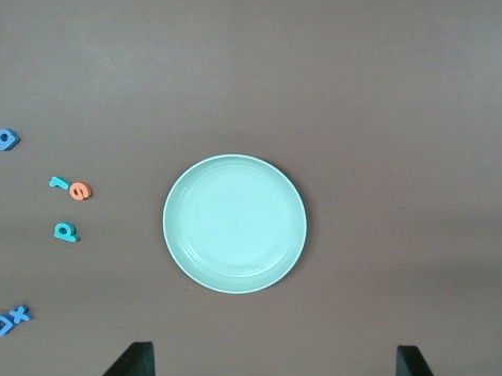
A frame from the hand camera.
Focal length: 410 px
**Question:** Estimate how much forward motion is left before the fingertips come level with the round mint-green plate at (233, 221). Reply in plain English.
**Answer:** In the gripper's forward direction, the gap from the tips to the round mint-green plate measures 42.7 centimeters.

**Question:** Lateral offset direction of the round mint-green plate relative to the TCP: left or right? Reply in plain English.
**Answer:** Relative to the gripper, the round mint-green plate is on the left.

